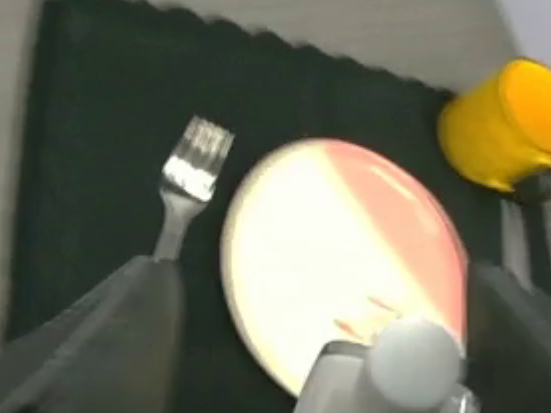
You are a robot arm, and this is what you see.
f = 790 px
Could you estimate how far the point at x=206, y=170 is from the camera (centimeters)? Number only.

55.8

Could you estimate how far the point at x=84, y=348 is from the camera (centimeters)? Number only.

10.1

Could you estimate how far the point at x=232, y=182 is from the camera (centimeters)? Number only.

56.7

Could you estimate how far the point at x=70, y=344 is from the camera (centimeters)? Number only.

10.3

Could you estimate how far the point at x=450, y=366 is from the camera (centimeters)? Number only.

15.6

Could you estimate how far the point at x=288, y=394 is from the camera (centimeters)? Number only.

52.8

